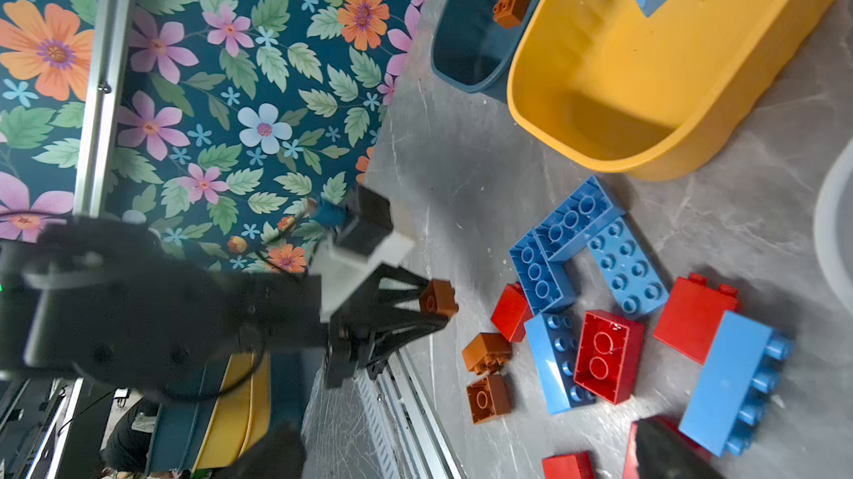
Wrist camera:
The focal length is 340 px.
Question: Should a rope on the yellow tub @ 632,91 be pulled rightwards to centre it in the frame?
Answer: no

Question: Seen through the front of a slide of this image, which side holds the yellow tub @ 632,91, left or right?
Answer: right

